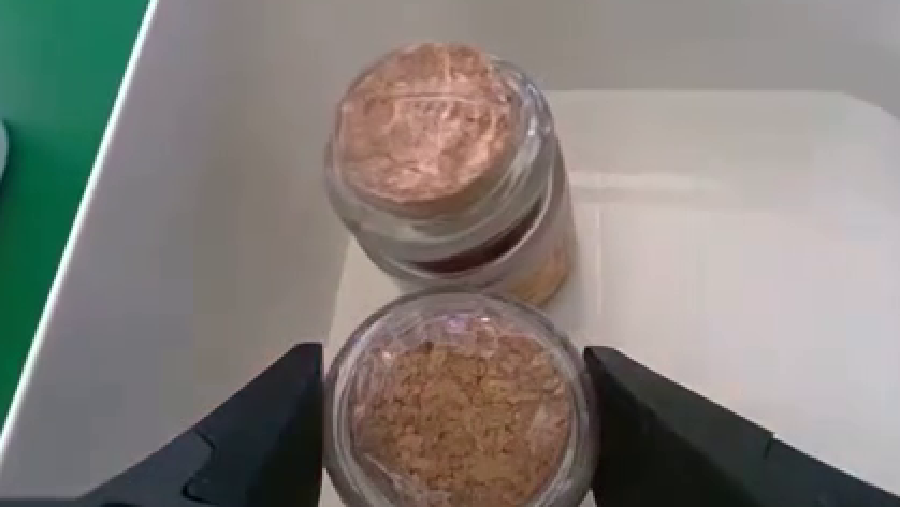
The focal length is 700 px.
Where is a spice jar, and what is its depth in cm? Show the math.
Position in the image: (462, 439)
Edges: (329, 426), (593, 426)
Size in the image = 593 − 329 = 264 px
Physical size ≈ 3.4 cm
Depth = focal length × physical size ÷ size in the image = 700 × 3.4 ÷ 264 = 9.0 cm
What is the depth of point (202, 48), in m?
0.115
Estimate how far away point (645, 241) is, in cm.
15.0
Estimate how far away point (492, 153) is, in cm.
10.4
